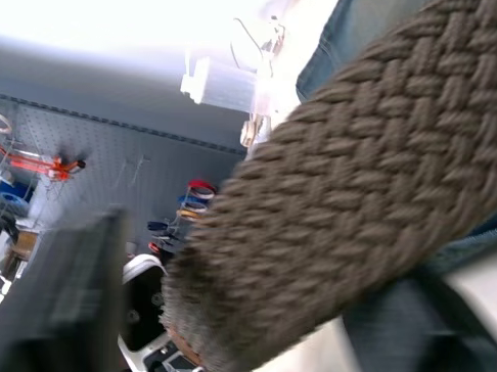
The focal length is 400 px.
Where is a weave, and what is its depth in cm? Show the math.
Pixel: (364, 193)
Endpoints: (311, 98), (434, 251)
Span in pixels = sqrt((434 - 311)^2 + (251 - 98)^2) = 196 px
True span: about 3.2 cm
Distance = focal length * true span / span in pixels = 400 * 3.2 / 196 = 6.5 cm
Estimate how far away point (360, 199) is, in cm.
6.4
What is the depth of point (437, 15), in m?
0.063
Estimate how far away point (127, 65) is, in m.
0.952
